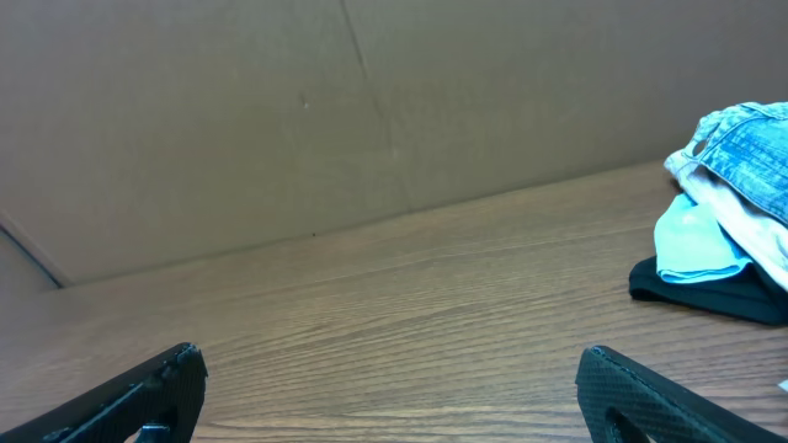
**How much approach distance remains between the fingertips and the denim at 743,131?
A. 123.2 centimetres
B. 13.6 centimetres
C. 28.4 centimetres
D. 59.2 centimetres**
C. 28.4 centimetres

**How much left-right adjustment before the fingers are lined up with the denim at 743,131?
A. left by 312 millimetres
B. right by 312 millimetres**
B. right by 312 millimetres

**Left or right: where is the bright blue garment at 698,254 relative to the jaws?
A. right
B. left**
A. right

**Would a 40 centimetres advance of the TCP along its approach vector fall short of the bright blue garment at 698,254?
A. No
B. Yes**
A. No

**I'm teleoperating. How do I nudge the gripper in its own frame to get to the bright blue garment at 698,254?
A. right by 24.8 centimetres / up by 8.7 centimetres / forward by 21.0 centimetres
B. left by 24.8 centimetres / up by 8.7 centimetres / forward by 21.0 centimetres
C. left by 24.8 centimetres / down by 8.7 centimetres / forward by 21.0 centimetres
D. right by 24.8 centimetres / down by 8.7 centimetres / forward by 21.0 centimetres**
D. right by 24.8 centimetres / down by 8.7 centimetres / forward by 21.0 centimetres

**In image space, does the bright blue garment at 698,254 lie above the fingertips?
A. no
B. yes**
B. yes

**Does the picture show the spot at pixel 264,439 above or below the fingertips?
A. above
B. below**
B. below

